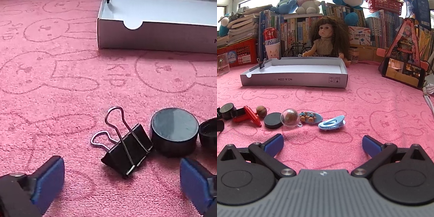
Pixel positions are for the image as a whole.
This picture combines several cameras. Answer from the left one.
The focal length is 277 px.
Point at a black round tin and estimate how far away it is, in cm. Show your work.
Location: (175, 131)
Endpoints: (174, 107), (174, 157)
Span in pixels = 157 − 107 = 50 px
Physical span ≈ 3.5 cm
Depth = focal length × physical span / span in pixels = 277 × 3.5 / 50 = 19.4 cm
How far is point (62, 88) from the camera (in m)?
0.242
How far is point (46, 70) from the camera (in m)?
0.265
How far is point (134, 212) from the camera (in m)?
0.149
